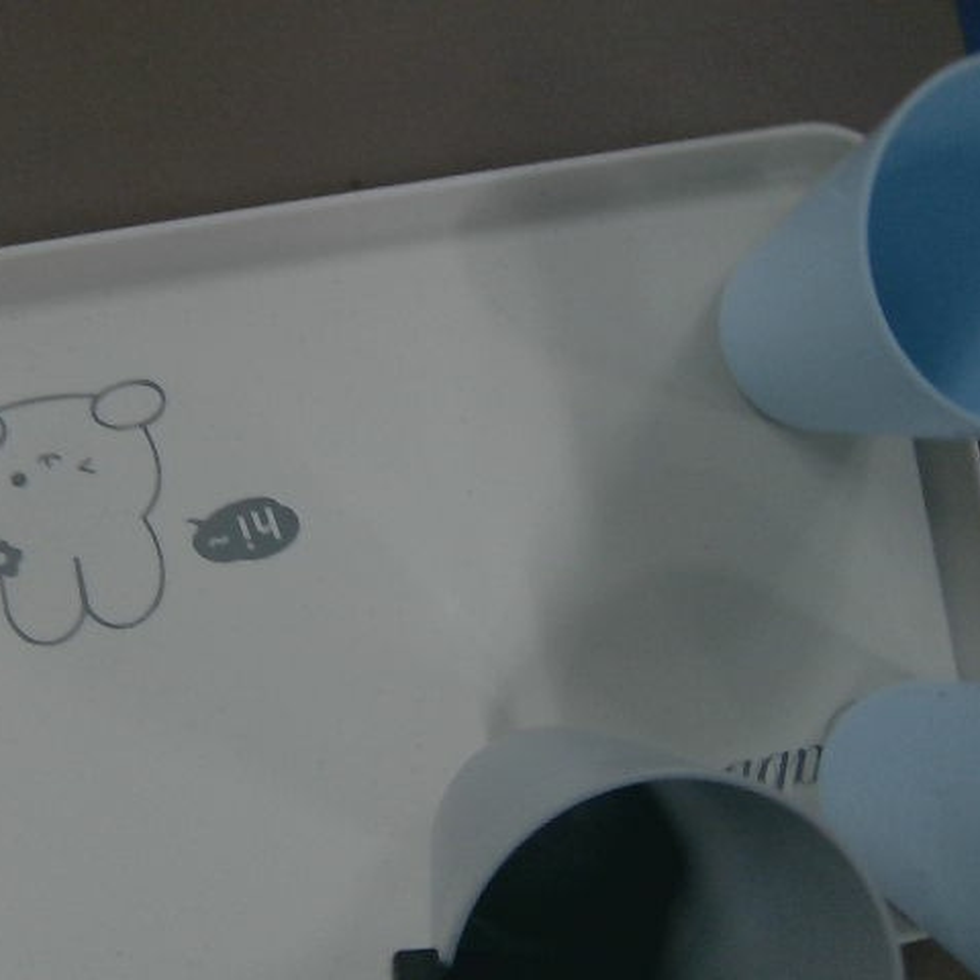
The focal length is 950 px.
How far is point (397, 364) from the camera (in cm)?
26.1
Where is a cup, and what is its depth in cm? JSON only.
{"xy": [923, 776], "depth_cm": 22.1}
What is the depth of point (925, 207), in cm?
23.8
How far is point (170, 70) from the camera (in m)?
0.257
